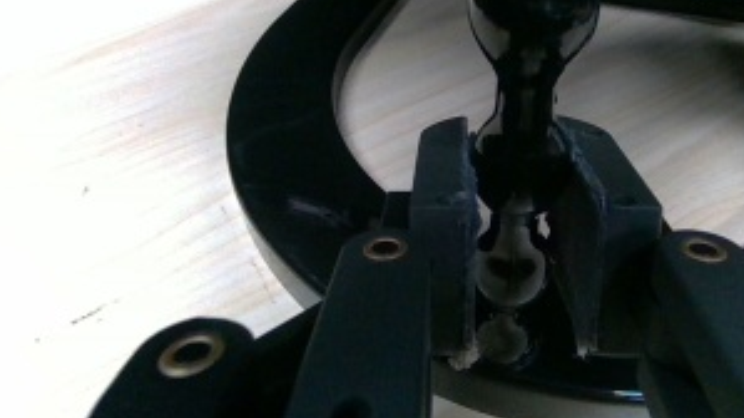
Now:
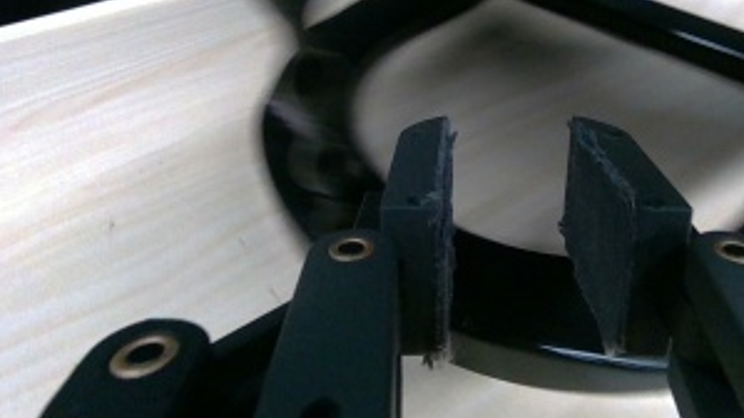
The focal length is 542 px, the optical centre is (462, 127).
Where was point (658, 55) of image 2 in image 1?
[672, 25]
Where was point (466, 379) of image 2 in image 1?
hidden
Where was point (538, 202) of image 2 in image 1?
hidden
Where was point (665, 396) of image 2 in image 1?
hidden
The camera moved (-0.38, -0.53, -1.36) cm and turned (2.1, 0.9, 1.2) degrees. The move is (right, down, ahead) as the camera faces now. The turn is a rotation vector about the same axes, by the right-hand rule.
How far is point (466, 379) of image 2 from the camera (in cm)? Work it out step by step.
In image 1: hidden, so can't triangulate
Estimated depth ~ 15.9 cm
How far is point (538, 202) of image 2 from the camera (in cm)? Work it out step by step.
In image 1: hidden, so can't triangulate
Estimated depth ~ 21.0 cm
